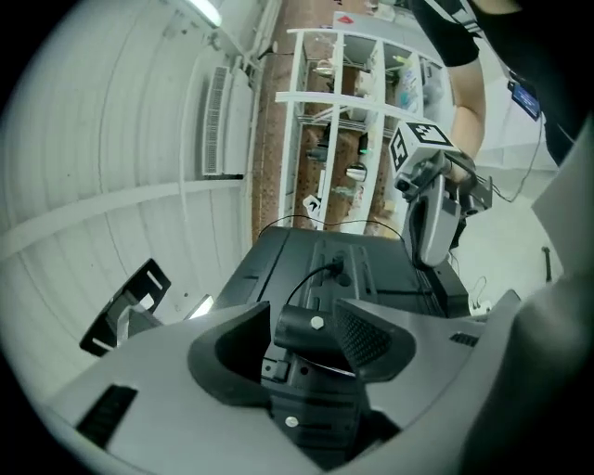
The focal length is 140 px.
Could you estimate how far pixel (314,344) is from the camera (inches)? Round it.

5

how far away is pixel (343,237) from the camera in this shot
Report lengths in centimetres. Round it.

51

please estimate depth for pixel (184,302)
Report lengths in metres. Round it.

1.35

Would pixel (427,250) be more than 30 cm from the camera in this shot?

Nope

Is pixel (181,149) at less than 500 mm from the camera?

Nope

